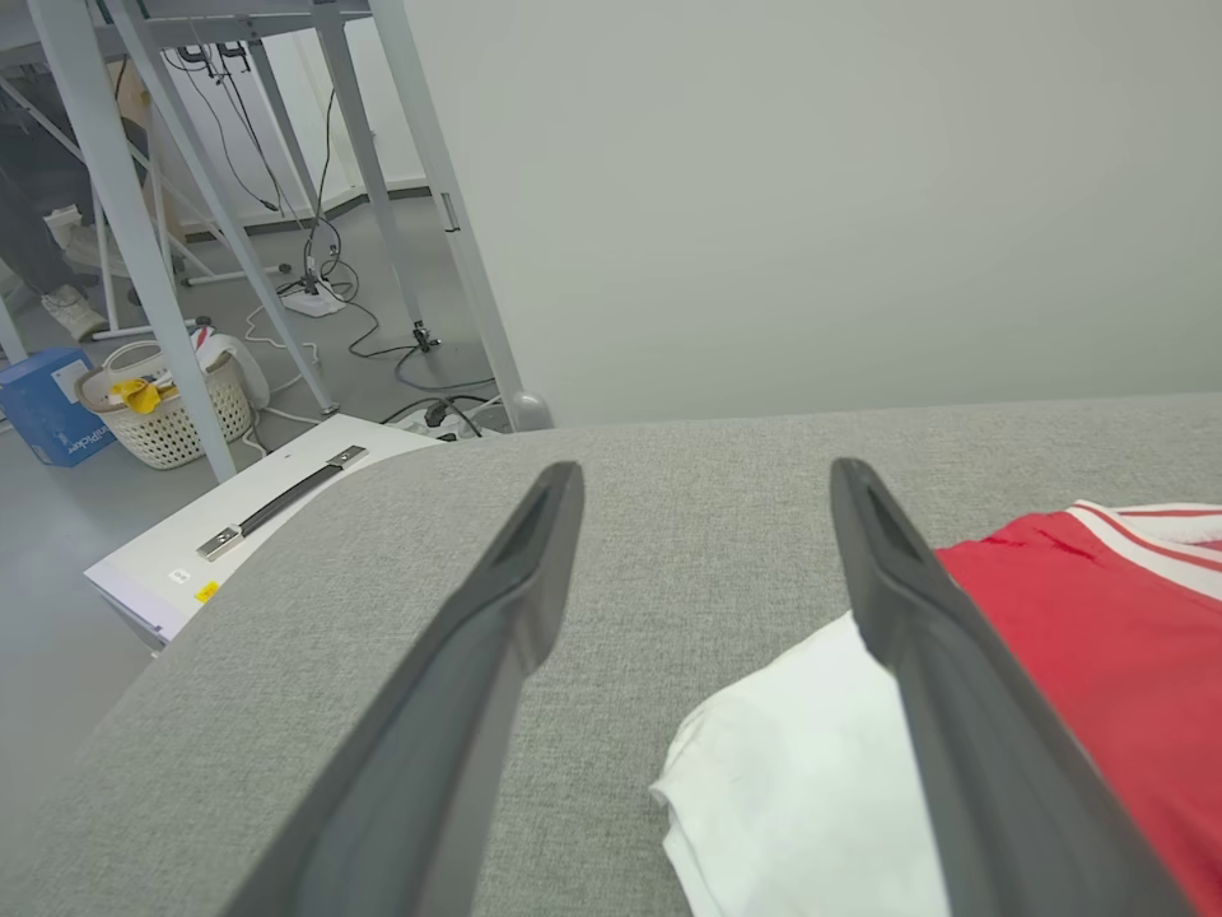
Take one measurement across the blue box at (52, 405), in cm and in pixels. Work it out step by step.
True size ≈ 18.6 cm
Endpoints: (29, 359), (80, 461)
Size in pixels = sqrt((80 - 29)^2 + (461 - 359)^2) = 114 px
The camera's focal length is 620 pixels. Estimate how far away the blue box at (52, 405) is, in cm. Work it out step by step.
Distance from the camera = focal length * true size / size in pixels = 620 * 18.6 / 114 = 101.2 cm
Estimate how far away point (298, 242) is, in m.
2.04
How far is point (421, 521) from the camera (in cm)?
30.0
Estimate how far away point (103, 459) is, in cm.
107.9
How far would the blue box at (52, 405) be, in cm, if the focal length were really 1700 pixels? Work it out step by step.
Distance from the camera = focal length * true size / size in pixels = 1700 * 18.6 / 114 = 277.4 cm
